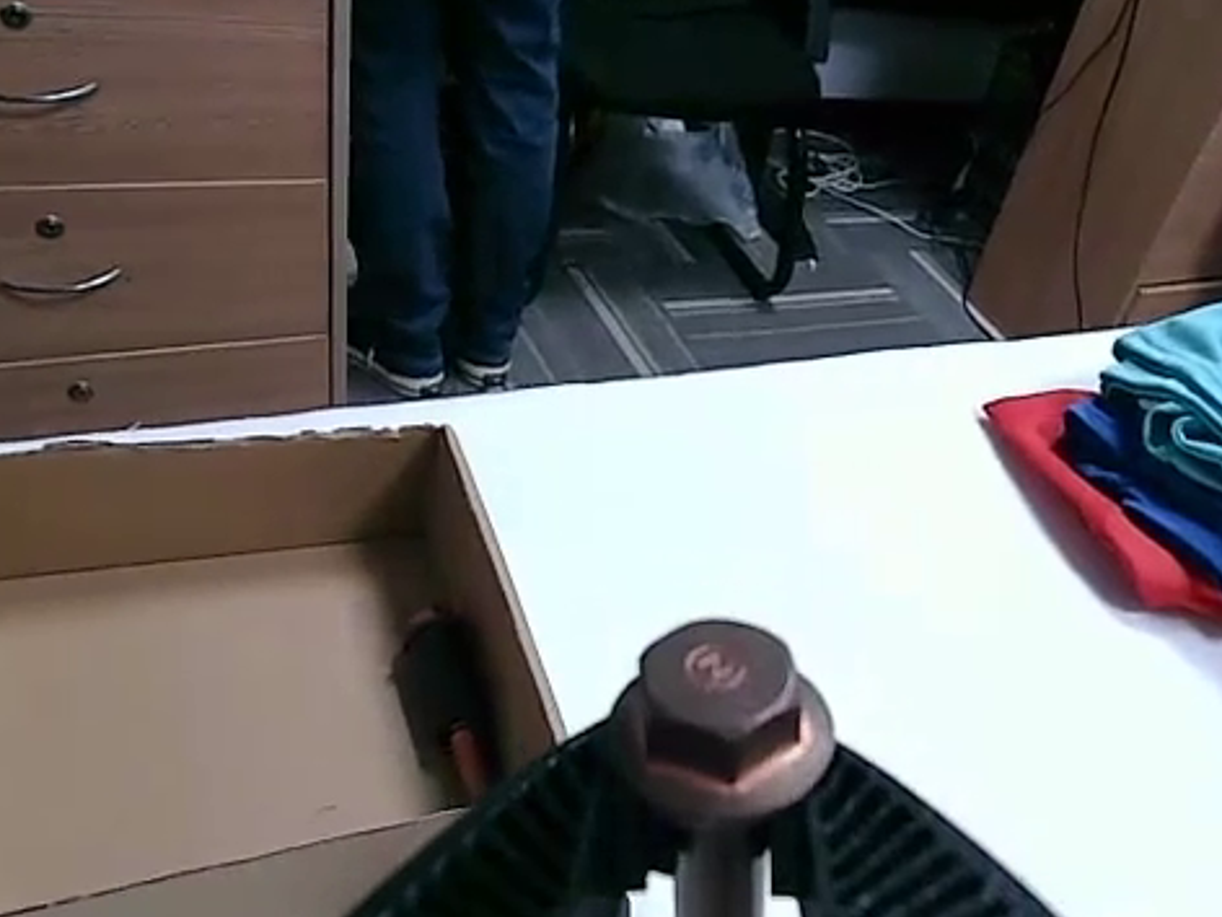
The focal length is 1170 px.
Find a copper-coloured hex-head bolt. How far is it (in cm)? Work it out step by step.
Position in the image: (728, 736)
Opposite edges: (663, 641), (773, 810)
Span in pixels = √((773 - 663)² + (810 - 641)²) = 202 px
True span ≈ 2.0 cm
Distance from the camera = focal length × true span / span in pixels = 1170 × 2.0 / 202 = 11.6 cm
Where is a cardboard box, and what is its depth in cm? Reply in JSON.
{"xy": [182, 770], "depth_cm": 33.6}
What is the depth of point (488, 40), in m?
1.33
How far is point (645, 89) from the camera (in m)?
1.63
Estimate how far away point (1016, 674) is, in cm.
45.4
